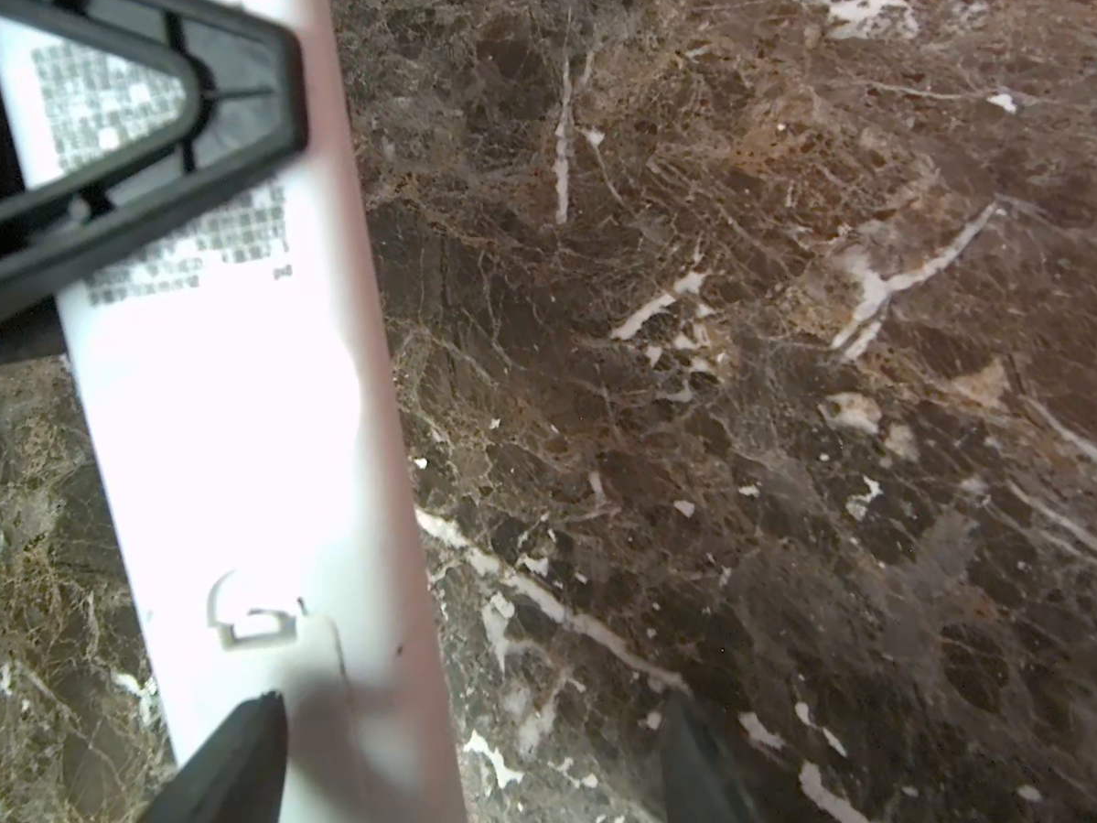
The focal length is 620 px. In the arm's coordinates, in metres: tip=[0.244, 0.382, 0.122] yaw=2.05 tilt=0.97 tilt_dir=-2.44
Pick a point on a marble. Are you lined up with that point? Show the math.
Marble: pixel (851, 126)
Where the gripper would land, going straight down: (475, 732)
Offset right in the image ≈ 0.120 m
Offset up in the image ≈ 0.184 m
Image right, in the arm's axes = (cos(yaw), sin(yaw)) = (cos(2.05), sin(2.05)) = (-0.461, 0.887)
Image up, in the arm's axes = (-sin(yaw), cos(yaw)) = (-0.887, -0.461)
Move = offset right * image right + offset up * image up = 0.120 * (-0.461, 0.887) + 0.184 * (-0.887, -0.461) = (-0.219, 0.022) m
Goal = tip + move = (0.244, 0.382) + (-0.219, 0.022) = (0.025, 0.404) m
Distance to move = sqrt((-0.219)^2 + 0.022^2) = 0.220 m
Lined up (within 0.02 m)? 0.220 >= 0.02, so no
